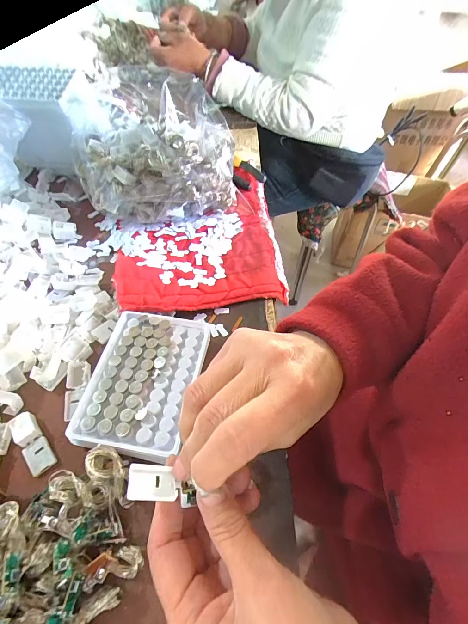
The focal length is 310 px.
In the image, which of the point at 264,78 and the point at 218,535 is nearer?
the point at 218,535

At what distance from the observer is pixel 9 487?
25.7 centimetres

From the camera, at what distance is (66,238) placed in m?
0.42

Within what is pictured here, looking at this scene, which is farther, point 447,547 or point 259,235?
point 259,235

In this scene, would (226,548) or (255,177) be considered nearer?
(226,548)

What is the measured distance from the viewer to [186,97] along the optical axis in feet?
1.50

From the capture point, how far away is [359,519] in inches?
11.33

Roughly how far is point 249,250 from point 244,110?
437 mm

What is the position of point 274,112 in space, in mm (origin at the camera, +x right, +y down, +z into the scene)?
(81, -396, 618)

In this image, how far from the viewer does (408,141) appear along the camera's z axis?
5.394ft

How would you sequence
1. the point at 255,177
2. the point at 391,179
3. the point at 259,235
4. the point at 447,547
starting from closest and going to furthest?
1. the point at 447,547
2. the point at 259,235
3. the point at 255,177
4. the point at 391,179

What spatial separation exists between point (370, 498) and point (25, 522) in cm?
28.9

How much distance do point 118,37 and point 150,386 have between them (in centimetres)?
92.1

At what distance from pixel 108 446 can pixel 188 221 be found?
31.1cm

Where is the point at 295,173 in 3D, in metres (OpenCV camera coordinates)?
(0.155, -0.351, 0.790)

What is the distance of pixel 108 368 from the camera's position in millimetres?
287

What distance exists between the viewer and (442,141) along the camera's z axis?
1.67 m

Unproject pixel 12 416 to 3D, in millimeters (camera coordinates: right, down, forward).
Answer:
(-202, 96, 285)

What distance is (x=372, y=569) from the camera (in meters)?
0.27

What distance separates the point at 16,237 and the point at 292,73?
590mm

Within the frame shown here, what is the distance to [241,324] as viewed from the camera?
1.186 ft

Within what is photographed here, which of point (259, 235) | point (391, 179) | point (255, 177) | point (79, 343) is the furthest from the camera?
point (391, 179)

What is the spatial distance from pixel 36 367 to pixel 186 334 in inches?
5.71
